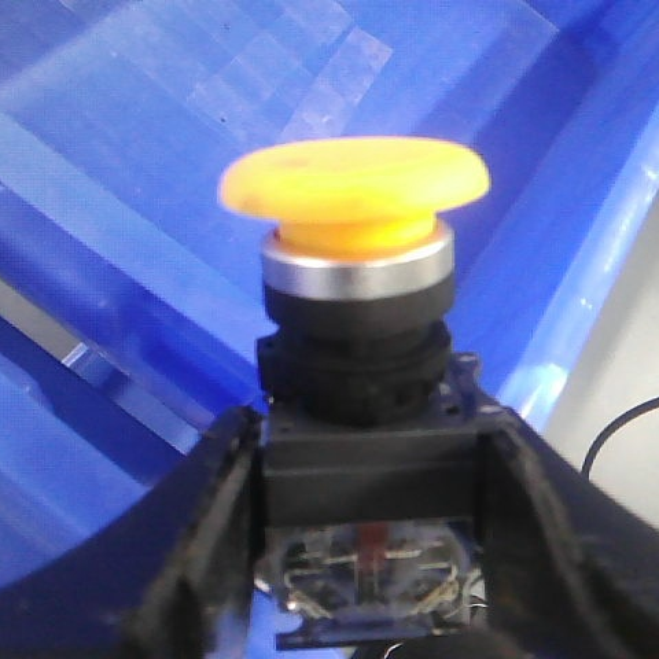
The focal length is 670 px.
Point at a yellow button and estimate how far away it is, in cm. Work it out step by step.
Pixel: (349, 198)
Edge pixels: (220, 198), (477, 198)
Size in the image = 477 - 220 = 257 px
Physical size ~ 3.7 cm
Depth = focal length * physical size / size in the image = 670 * 3.7 / 257 = 9.6 cm
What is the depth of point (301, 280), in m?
0.097
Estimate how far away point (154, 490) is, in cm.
8.9
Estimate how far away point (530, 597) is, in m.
0.085
